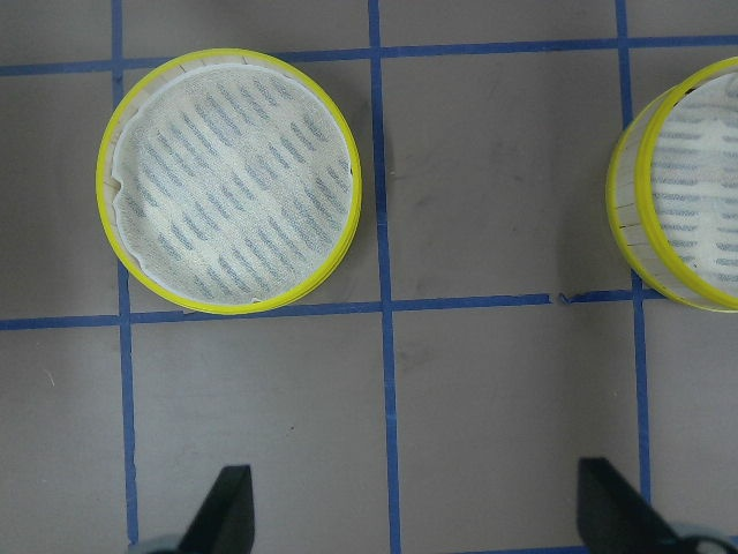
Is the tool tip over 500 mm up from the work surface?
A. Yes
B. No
B
